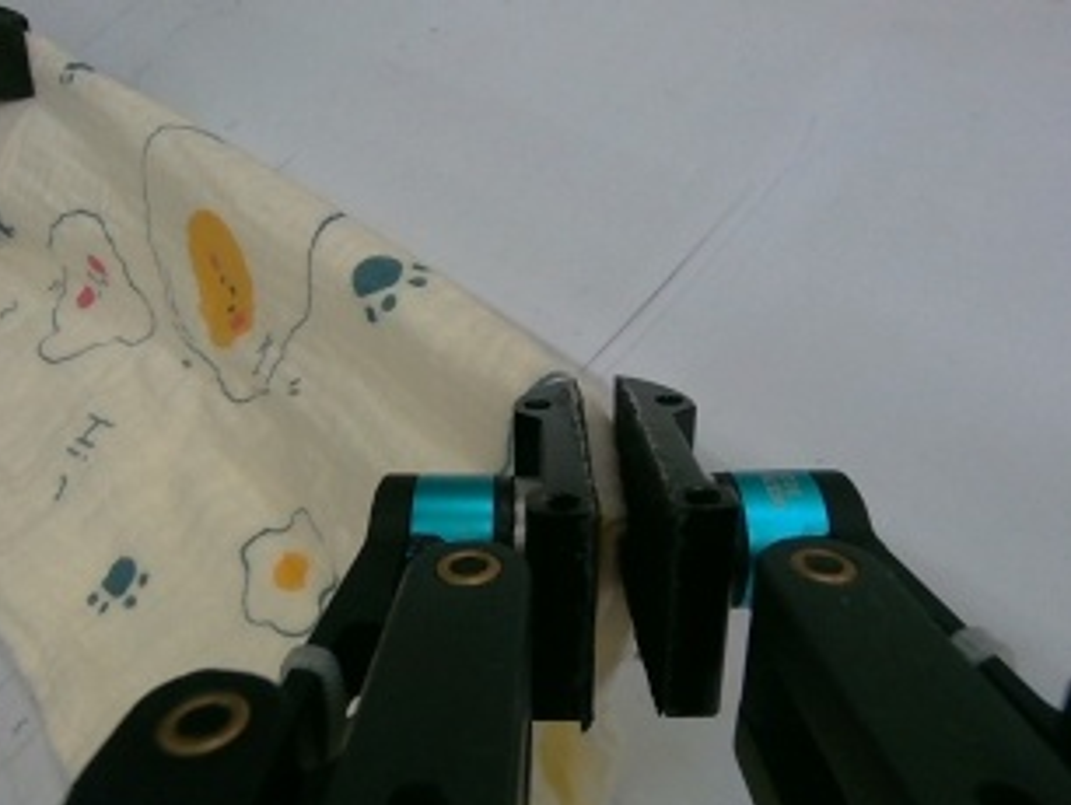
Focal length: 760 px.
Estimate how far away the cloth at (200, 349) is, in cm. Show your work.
Physical span ≈ 13.7 cm
Endpoints: (0, 634), (310, 194)
Span in the image = √((310 − 0)² + (634 − 194)²) = 538 px
Depth = focal length × physical span ÷ span in the image = 760 × 13.7 ÷ 538 = 19.4 cm
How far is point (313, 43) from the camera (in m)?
0.290
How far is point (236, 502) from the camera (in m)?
0.184
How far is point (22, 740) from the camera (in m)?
0.176
